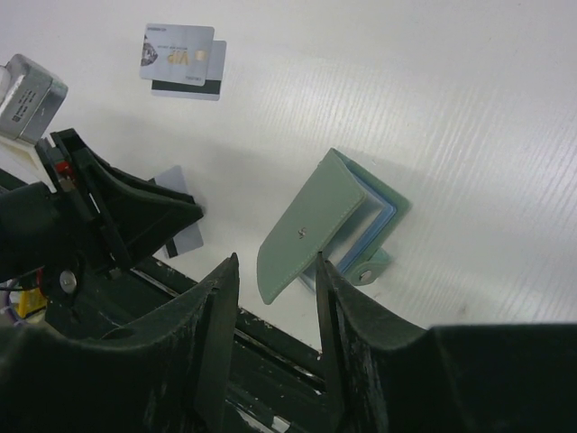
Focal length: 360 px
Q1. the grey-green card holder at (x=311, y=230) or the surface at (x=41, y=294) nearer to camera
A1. grey-green card holder at (x=311, y=230)

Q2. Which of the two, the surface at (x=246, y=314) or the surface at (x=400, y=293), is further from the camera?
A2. surface at (x=246, y=314)

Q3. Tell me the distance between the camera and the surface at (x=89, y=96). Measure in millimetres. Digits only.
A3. 393

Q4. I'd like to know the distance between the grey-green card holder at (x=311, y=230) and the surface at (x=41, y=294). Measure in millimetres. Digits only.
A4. 403

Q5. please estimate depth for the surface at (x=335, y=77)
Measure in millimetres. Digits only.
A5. 278

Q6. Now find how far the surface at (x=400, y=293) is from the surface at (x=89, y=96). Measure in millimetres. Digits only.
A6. 386

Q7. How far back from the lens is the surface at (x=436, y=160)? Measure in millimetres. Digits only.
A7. 253

